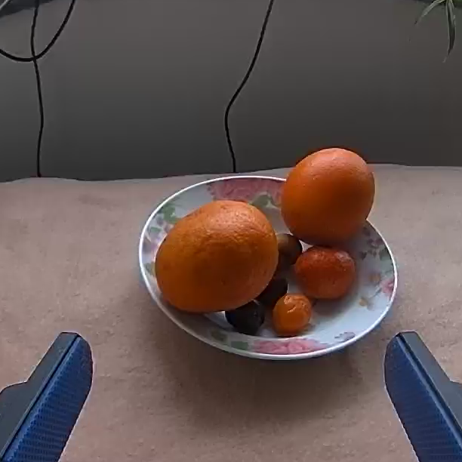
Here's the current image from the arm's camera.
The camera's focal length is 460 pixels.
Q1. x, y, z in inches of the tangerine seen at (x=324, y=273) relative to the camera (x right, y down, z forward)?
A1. (2.2, 1.5, 11.8)

